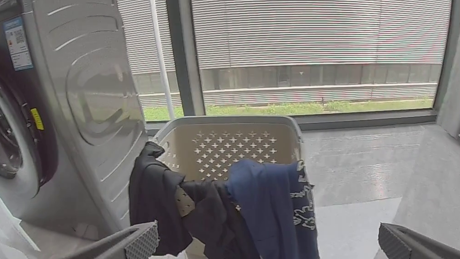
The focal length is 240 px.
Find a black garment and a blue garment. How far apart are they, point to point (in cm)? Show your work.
Black garment: at (165, 195), depth ≈ 46.4 cm
Blue garment: at (275, 213), depth ≈ 45.4 cm
Gap across the image ≈ 23.2 cm
Depth gap = 46.4 - 45.4 = 1.0 cm
Straight-line distance = √(gap across the image² + depth gap²) = √(23.2² + 1.0²) = 23.2 cm
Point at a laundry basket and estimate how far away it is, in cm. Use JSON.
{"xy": [229, 144], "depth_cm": 72.8}
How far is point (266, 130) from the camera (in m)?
0.70
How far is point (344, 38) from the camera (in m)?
1.17
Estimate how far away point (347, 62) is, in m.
1.23
